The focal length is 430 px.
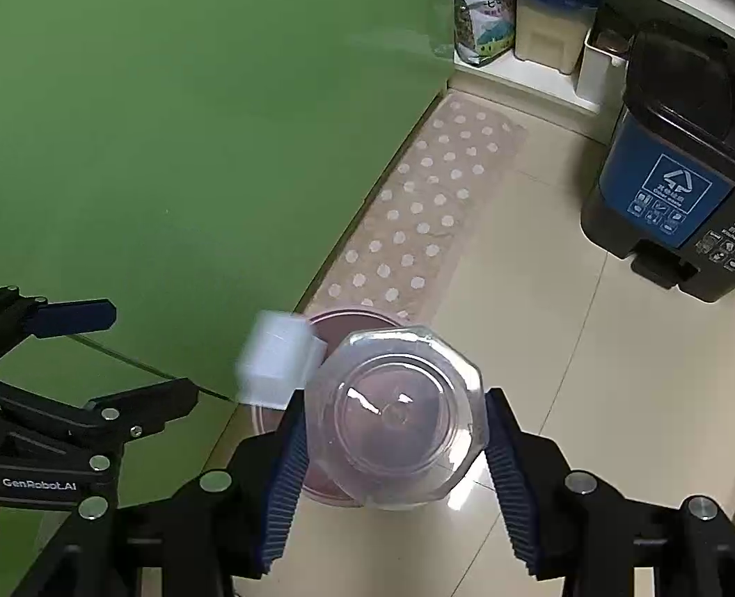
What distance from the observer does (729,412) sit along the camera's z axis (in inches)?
22.85

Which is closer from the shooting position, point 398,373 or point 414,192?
point 398,373

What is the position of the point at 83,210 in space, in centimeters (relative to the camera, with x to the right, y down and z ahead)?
(-22.7, -6.9, 28.2)

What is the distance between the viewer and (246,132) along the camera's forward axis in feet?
1.38

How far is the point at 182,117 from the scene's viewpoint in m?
0.33

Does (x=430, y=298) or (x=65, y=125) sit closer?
(x=65, y=125)

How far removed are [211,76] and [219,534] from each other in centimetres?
38.3

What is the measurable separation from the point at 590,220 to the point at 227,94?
667 millimetres

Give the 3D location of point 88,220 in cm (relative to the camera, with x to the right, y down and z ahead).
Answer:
(-22.8, -6.2, 29.0)

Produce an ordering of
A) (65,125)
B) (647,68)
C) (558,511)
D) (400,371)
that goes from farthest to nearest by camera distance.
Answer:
1. (647,68)
2. (65,125)
3. (400,371)
4. (558,511)

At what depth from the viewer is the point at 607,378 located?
0.66 meters

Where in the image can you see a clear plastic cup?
(395, 412)

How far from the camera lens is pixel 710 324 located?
649 mm

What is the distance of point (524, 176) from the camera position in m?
0.83

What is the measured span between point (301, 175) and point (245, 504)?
0.53 meters

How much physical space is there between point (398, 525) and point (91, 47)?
0.72 m

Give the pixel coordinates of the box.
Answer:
(277, 364)

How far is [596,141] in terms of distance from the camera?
0.84m

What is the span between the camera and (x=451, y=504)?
62.3cm
